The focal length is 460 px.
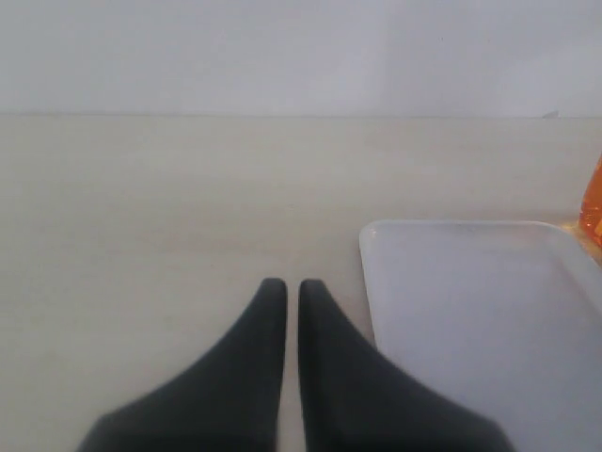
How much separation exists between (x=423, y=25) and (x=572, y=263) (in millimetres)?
340

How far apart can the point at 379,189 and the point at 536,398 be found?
0.840 feet

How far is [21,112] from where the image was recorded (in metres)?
0.64

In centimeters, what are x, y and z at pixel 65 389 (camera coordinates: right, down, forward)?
(-14.9, 11.8, 29.9)

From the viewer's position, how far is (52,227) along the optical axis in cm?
43.5

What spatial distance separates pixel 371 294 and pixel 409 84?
0.36 m

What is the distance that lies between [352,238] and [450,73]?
323 millimetres

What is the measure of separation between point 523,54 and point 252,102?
0.36 m

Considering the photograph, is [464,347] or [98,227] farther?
[98,227]

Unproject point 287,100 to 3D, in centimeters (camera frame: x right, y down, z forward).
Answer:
(-1.6, -14.5, 63.8)

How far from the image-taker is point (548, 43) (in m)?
0.61

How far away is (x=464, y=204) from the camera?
0.48m

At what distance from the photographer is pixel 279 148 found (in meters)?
0.58

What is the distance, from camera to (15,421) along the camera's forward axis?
28.1 cm

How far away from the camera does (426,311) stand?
358 mm

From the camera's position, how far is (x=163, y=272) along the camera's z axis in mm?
389

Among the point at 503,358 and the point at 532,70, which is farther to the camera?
the point at 532,70

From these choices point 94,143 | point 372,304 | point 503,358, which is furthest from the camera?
point 94,143

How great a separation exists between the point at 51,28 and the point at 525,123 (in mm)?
632

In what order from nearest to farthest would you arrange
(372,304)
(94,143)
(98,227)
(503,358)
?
(503,358), (372,304), (98,227), (94,143)

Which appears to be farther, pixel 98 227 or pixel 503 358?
pixel 98 227

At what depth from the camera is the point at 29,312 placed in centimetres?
35.1

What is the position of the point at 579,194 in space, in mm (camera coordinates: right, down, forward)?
(299, -11, 498)
